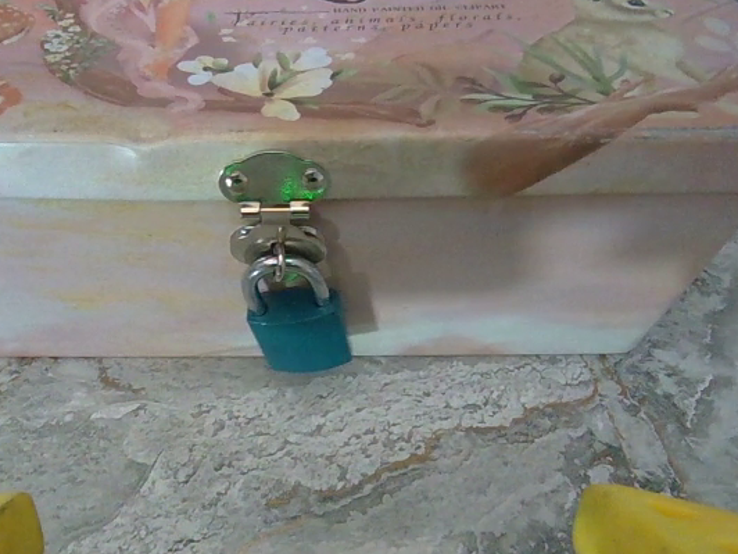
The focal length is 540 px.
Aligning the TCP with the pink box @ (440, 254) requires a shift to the right.
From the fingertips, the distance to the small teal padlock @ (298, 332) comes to 59 mm.
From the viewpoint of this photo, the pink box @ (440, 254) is 138 mm away.
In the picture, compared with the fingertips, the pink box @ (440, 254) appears higher.
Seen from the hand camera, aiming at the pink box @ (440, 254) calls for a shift up.
